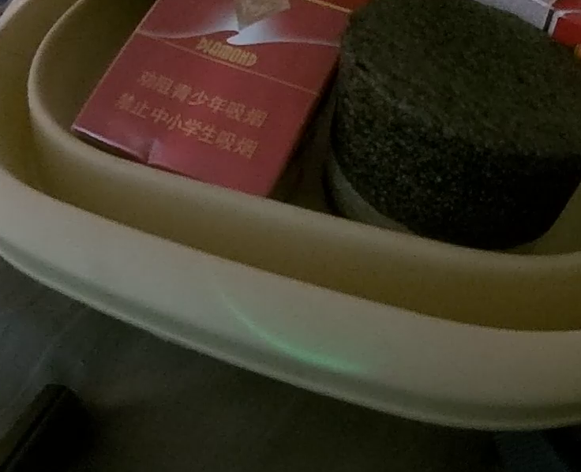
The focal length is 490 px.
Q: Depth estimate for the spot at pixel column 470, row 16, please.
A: 0.107m
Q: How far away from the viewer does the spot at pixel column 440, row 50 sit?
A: 0.095m
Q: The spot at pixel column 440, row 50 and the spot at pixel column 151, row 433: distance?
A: 0.105m
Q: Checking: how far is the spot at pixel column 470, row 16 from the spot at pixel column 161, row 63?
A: 0.076m
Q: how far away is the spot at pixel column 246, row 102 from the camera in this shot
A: 0.105m
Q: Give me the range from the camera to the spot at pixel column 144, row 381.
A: 0.107m
